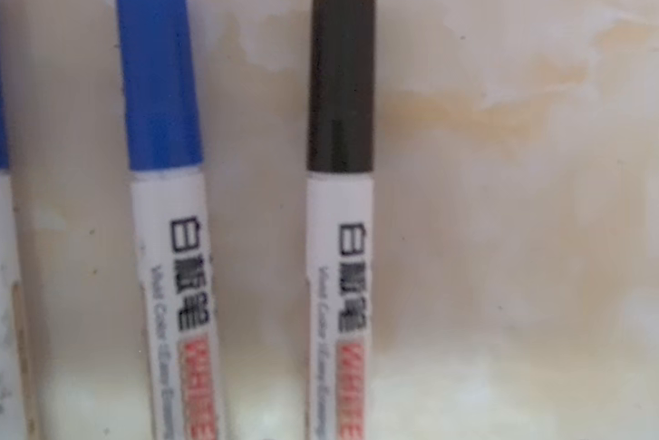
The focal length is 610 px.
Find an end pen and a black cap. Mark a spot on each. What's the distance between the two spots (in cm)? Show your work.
End pen: pixel (337, 307), depth ≈ 12.3 cm
Black cap: pixel (342, 80), depth ≈ 12.1 cm
Offset in the image plane ≈ 4.3 cm
Depth offset = 12.3 − 12.1 = 0.2 cm
Total distance = √(offset in the image plane² + depth offset²) = √(4.3² + 0.2²) = 4.3 cm
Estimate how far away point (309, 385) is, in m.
0.127
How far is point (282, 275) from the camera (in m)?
0.132
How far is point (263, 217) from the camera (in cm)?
13.1
